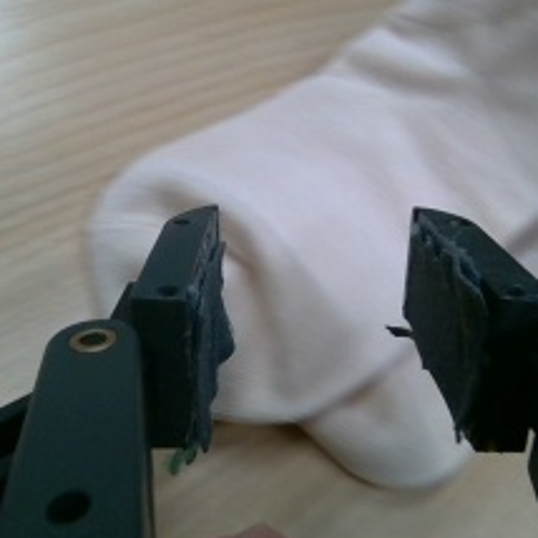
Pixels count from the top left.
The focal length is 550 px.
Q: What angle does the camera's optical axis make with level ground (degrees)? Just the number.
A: 54
